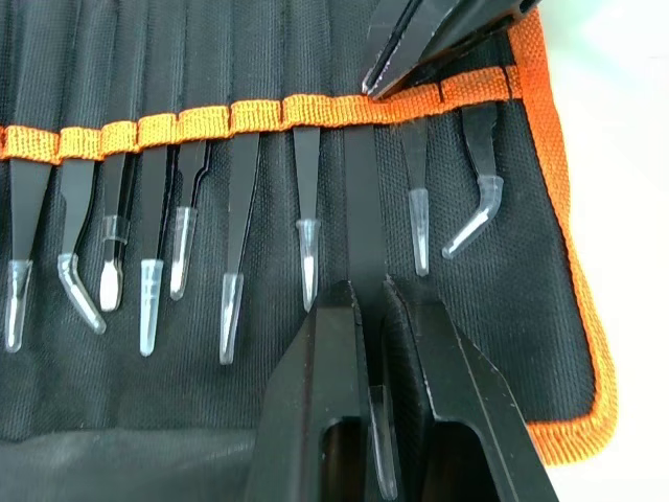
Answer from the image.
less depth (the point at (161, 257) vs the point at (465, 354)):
the point at (465, 354)
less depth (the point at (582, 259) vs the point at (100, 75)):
the point at (582, 259)
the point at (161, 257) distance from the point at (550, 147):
4.4 inches
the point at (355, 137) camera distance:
4.7 inches
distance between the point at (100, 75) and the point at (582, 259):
6.0 inches
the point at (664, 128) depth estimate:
4.1 inches
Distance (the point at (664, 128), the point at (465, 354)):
3.5 inches
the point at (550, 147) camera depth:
4.3 inches
